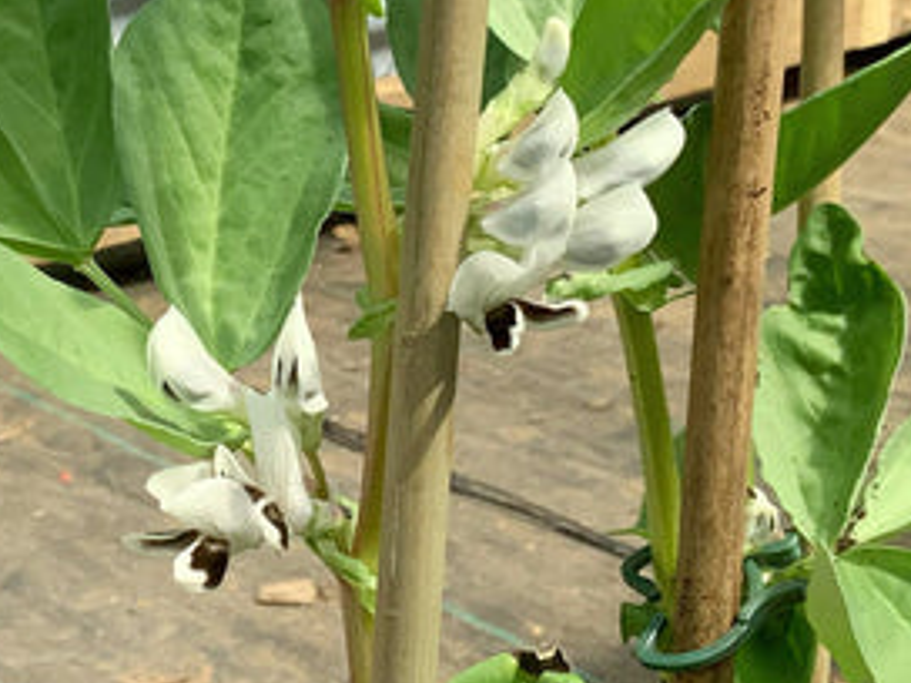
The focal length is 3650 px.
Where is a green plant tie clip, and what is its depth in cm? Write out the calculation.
Pixel: (745, 621)
Edge pixels: (634, 641), (805, 554)
Apparent size = √((805 - 634)² + (641 - 554)²) = 192 px
Physical size ≈ 3.8 cm
Distance = focal length · physical size / apparent size = 3650 · 3.8 / 192 = 72.2 cm
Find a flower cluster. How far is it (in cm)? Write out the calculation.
Pixel: (554, 209)
Edge pixels: (480, 333), (654, 112)
Apparent size = √((654 - 480)² + (333 - 112)²) = 281 px
Physical size ≈ 4.4 cm
Distance = focal length · physical size / apparent size = 3650 · 4.4 / 281 = 57.2 cm
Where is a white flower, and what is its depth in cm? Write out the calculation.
Pixel: (229, 480)
Edge pixels: (216, 587), (296, 302)
Apparent size = √((296 - 216)² + (587 - 302)²) = 296 px
Physical size ≈ 5.0 cm
Distance = focal length · physical size / apparent size = 3650 · 5.0 / 296 = 61.7 cm
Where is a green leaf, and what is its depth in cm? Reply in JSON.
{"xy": [229, 145], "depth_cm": 65.9}
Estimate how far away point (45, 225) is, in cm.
69.8
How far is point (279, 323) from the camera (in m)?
0.65
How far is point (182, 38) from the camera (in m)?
0.66
